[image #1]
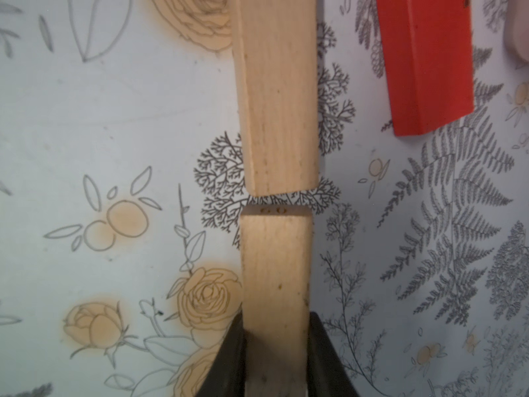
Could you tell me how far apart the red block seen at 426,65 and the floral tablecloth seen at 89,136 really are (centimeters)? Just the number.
12.5
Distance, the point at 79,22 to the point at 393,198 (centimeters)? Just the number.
13.8
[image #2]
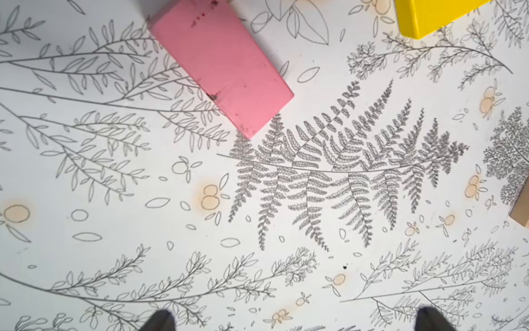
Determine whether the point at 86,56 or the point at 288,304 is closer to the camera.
point at 86,56
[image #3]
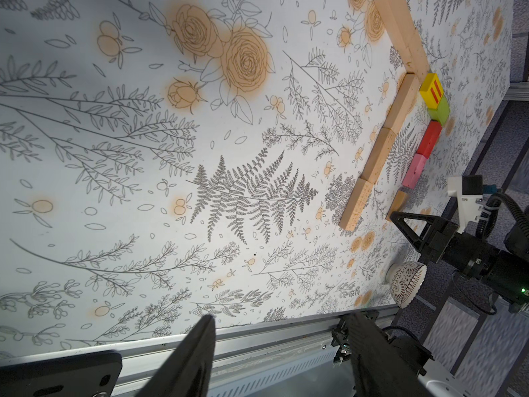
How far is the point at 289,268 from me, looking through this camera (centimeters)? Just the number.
30.5
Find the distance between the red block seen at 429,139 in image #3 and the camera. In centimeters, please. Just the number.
39.1
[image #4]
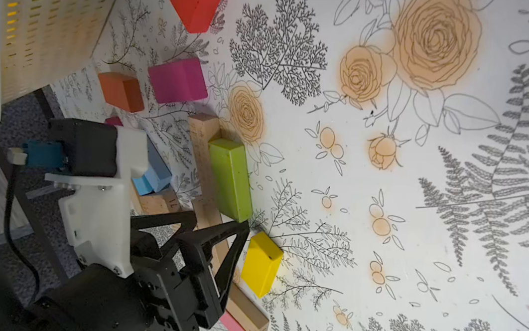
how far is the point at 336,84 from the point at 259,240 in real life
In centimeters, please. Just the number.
14.3
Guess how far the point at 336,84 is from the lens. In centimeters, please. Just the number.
19.3
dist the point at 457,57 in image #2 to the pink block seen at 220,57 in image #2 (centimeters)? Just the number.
14.2
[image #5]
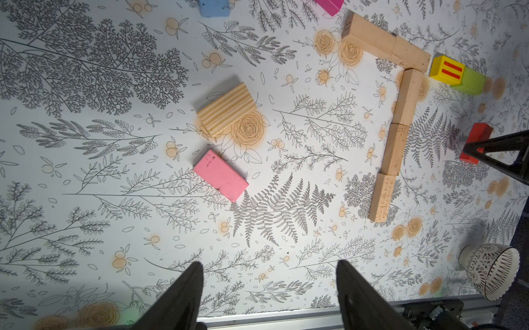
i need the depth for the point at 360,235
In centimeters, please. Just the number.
31.6
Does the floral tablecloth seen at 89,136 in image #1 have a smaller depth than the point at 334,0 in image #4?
yes
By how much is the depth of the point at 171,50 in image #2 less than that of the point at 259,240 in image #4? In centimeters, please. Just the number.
14.3
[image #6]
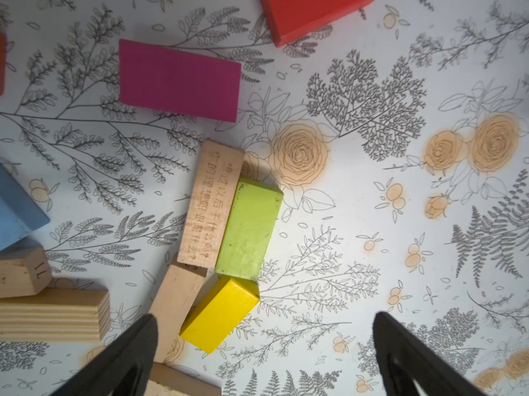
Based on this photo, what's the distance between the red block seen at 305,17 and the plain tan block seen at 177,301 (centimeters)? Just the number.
17.6
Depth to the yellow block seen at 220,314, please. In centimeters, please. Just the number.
15.8
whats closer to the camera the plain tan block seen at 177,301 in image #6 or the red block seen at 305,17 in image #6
red block
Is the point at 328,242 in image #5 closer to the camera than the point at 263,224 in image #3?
no
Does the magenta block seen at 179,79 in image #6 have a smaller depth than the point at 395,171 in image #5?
yes
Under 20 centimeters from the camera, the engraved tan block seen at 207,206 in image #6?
yes
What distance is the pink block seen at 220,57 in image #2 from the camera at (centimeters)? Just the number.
14.5
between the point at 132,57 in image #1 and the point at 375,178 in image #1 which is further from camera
point at 375,178 in image #1
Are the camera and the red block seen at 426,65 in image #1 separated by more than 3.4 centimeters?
yes
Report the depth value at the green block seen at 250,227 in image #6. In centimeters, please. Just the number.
14.1
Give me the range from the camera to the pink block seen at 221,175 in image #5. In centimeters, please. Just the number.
21.2
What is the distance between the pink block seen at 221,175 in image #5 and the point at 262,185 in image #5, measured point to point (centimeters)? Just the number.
6.0
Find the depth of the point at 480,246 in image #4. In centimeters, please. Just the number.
15.1
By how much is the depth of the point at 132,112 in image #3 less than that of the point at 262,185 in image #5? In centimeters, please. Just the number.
9.5
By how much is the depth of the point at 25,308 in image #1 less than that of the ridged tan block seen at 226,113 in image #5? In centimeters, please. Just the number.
12.4
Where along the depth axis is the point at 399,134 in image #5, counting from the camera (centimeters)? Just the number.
28.3
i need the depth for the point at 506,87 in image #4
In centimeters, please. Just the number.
12.8
